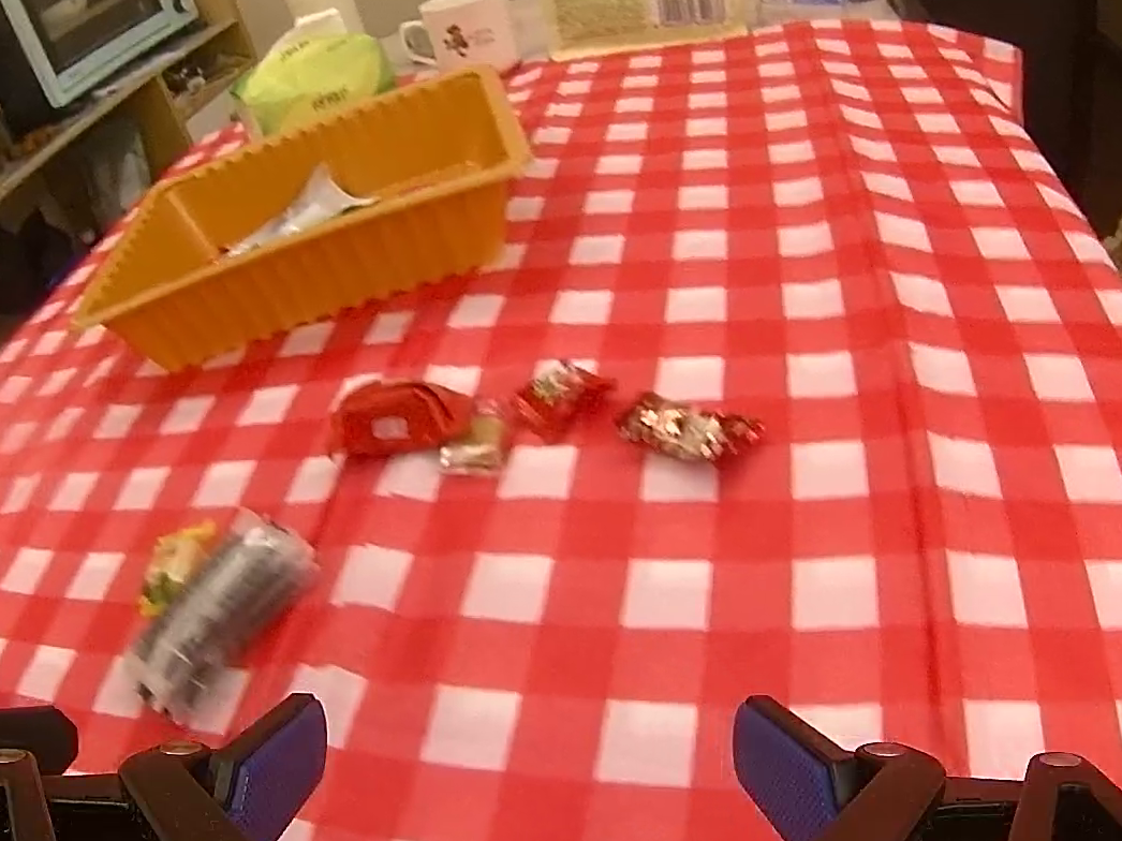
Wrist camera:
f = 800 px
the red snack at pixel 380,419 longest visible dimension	0.059 m
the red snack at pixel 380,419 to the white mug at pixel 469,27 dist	0.504 m
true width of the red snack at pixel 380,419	0.030 m
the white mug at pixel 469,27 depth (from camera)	0.633 m
